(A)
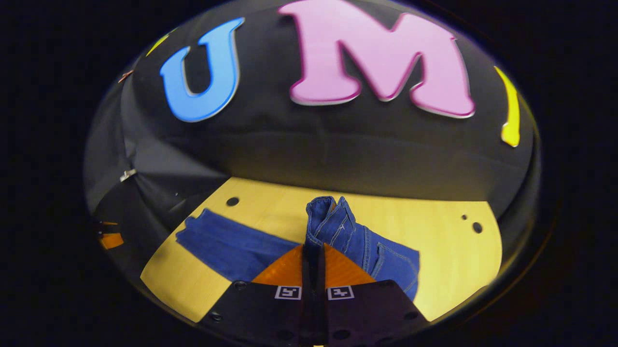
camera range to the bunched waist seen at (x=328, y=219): 174 mm
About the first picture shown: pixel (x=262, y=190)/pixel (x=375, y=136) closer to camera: pixel (x=375, y=136)
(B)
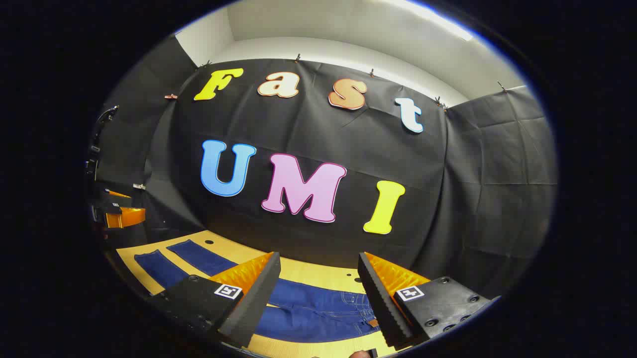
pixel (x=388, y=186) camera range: 695 mm
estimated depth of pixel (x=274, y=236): 762 mm
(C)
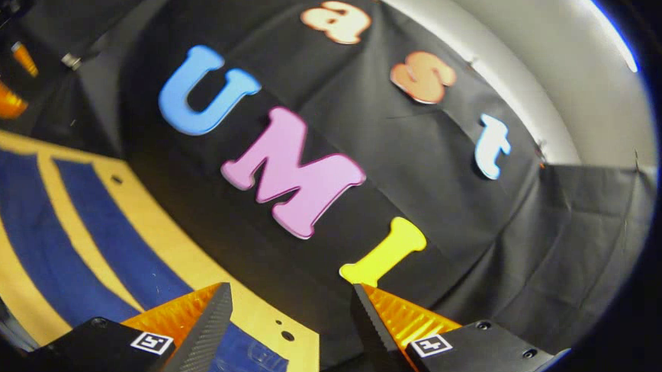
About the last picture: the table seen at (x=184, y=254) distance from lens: 680 mm
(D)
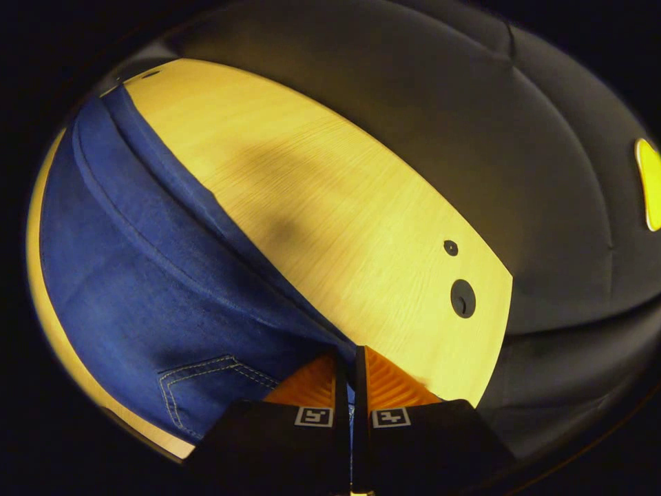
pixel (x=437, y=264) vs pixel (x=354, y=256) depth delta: 45 mm
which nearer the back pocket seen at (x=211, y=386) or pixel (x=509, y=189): the back pocket seen at (x=211, y=386)
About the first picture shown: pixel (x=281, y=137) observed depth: 362 mm
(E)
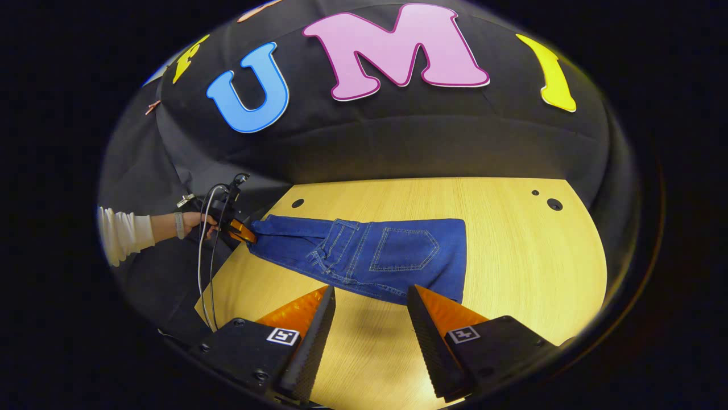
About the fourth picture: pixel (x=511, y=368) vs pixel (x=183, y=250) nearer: pixel (x=183, y=250)
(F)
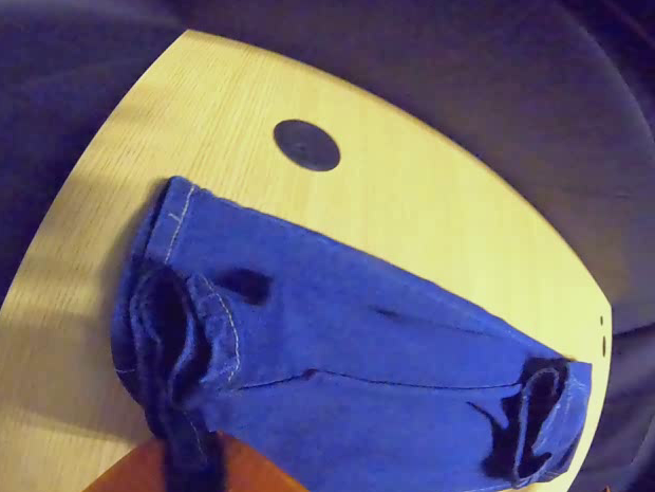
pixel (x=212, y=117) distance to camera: 233 mm
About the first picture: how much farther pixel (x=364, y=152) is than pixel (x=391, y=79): 149 mm
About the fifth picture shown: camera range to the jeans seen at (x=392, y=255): 353 mm
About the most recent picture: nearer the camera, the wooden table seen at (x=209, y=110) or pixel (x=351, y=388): pixel (x=351, y=388)
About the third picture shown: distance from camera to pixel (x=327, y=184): 698 mm
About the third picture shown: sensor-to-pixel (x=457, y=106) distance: 722 mm
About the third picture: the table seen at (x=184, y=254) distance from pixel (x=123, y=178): 454 mm
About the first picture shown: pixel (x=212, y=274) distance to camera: 258 mm
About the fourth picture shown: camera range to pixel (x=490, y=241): 297 mm
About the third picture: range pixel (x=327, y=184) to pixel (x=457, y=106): 544 mm
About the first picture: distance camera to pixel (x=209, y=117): 344 mm
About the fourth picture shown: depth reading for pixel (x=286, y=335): 133 mm
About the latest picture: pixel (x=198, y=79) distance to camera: 247 mm
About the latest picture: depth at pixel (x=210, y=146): 220 mm
